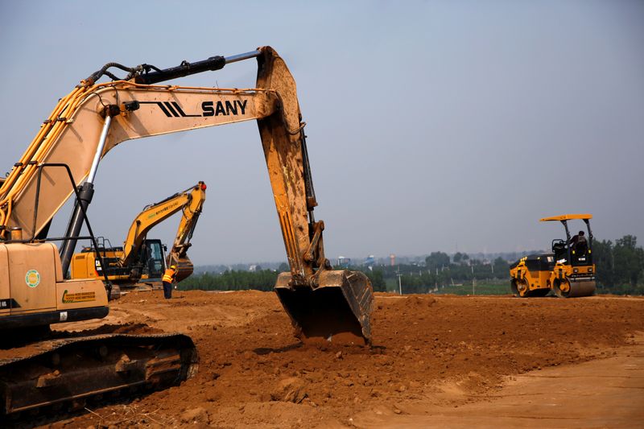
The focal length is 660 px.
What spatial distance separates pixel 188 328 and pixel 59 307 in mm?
8474

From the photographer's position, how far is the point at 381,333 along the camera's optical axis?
13.0 metres

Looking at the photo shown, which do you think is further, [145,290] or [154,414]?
[145,290]

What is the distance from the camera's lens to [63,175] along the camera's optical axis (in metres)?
7.50

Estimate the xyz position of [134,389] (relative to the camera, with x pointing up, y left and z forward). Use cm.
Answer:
(-208, 223, 789)

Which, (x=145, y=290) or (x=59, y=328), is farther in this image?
(x=145, y=290)

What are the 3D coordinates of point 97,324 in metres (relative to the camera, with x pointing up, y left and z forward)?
(-2.54, 5.16, 15.23)

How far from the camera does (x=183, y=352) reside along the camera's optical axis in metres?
8.71

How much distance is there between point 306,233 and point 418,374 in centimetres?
271

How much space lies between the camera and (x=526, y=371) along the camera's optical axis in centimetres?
1009

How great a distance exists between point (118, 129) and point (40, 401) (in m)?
3.37

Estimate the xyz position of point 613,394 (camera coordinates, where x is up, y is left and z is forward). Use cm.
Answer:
(-216, -349, 793)

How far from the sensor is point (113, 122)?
26.9 ft

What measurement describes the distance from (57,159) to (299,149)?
4.02 meters

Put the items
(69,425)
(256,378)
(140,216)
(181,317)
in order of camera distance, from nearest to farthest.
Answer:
(69,425) → (256,378) → (181,317) → (140,216)

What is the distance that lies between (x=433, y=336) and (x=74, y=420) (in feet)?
24.0

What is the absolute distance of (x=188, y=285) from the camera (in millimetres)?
48844

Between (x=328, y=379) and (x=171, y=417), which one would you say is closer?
(x=171, y=417)

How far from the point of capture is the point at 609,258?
50.8m

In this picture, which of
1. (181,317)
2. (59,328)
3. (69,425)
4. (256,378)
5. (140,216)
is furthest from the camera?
(140,216)

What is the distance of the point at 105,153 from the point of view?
805 centimetres

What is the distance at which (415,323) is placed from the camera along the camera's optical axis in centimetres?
1448

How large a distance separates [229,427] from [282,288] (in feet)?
11.7
